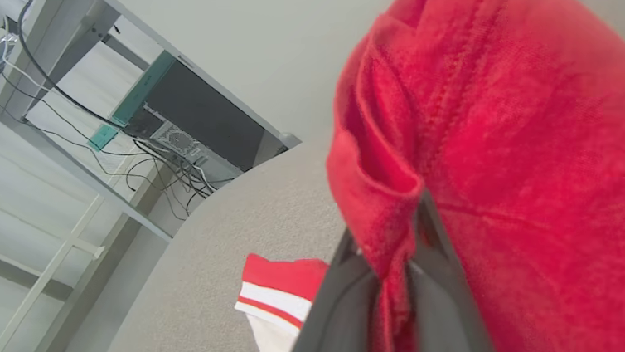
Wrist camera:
What's the range from the camera to the computer tower @ (x=209, y=122)? (Unit: metres) Roughly is fine. -> 1.62
I'd like the distance from the camera to the spot at (x=353, y=3). (Unit: metres) Roughly is fine. -> 0.64
Say the depth of the spot at (x=73, y=196). (Unit: metres) Roughly is fine. -> 2.26
Less than 4.5 metres from the camera: is that where the spot at (x=116, y=224) is? (yes/no) -> yes
